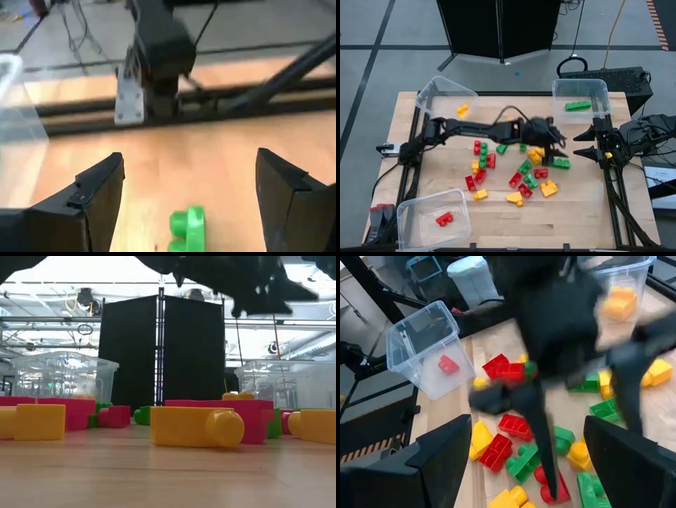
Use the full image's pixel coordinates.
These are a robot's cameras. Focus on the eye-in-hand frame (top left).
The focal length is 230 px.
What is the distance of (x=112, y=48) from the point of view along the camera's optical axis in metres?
2.296

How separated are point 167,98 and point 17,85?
0.210m

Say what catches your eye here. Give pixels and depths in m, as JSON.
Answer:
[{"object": "green block", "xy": [186, 223], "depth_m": 0.248}]

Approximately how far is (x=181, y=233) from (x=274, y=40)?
247.5cm

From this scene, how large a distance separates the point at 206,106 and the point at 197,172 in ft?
0.415

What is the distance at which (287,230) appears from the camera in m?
0.071

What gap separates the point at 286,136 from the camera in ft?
1.204

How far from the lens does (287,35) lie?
235.0 cm

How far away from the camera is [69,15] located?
3003 mm

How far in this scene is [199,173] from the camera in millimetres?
324

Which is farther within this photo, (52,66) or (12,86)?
(52,66)

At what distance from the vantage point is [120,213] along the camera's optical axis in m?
0.286

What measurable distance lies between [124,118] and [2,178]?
7.56 inches

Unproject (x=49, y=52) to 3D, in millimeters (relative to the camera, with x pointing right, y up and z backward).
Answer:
(-1260, 789, -2311)

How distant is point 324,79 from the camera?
438 millimetres

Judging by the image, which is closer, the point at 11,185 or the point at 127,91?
the point at 11,185

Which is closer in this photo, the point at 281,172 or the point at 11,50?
the point at 281,172

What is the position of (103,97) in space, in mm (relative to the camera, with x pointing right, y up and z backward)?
(-128, 56, -442)
